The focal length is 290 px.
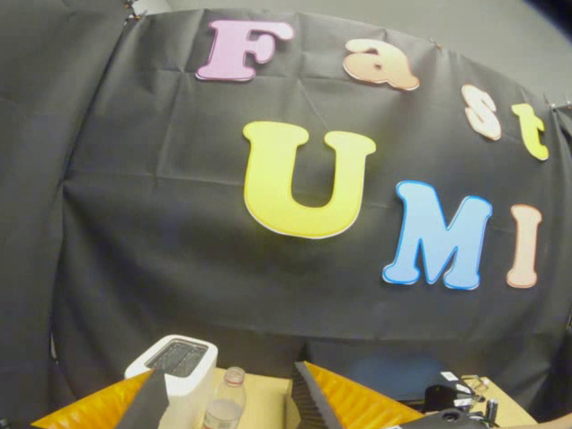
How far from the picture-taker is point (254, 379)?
649 millimetres

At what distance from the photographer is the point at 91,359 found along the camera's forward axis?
24.64 inches

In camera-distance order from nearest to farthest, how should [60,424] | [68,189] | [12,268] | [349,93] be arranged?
[60,424] → [12,268] → [68,189] → [349,93]

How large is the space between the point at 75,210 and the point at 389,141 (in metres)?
0.93

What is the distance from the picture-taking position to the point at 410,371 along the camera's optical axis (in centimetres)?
46.8

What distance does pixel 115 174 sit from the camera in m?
0.69

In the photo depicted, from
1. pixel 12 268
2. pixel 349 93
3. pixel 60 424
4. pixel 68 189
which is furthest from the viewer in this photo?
pixel 349 93

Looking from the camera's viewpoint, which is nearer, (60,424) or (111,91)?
(60,424)

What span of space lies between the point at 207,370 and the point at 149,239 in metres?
0.42

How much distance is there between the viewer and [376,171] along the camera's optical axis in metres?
0.77

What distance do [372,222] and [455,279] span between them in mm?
342

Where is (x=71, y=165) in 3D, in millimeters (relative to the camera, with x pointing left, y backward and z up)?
(606, -655, 185)

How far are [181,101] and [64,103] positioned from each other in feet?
1.14

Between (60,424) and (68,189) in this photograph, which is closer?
(60,424)

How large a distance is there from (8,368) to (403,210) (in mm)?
1156

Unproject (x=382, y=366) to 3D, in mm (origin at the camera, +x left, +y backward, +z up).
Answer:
(-218, -491, -337)

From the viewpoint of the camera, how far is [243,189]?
734mm

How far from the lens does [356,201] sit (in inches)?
29.21

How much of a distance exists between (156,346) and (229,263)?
30.3 centimetres

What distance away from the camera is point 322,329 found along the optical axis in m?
0.71

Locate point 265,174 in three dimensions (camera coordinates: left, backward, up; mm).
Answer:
(50, -740, 117)

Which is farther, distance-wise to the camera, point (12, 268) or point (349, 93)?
point (349, 93)

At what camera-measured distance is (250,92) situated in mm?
787
